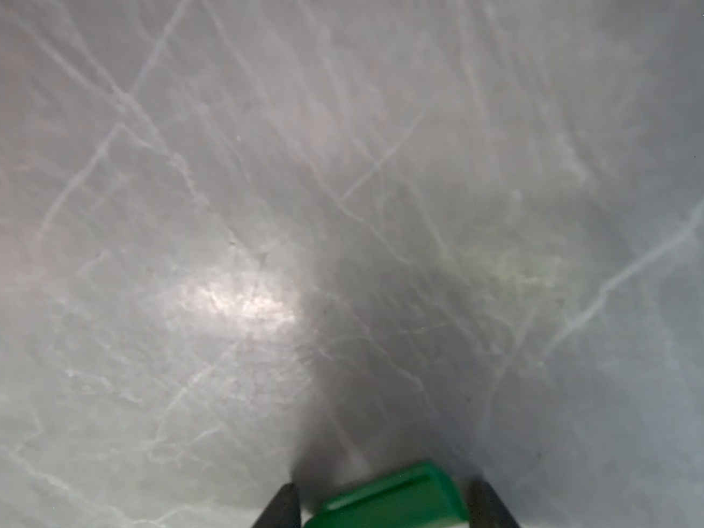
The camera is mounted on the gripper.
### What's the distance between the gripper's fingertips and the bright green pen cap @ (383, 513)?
0.4 centimeters

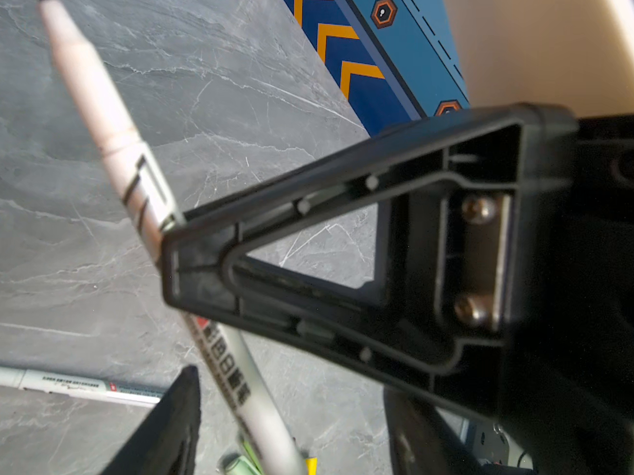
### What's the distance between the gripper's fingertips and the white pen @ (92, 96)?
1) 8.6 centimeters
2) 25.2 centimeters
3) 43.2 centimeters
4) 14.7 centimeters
1) 8.6 centimeters

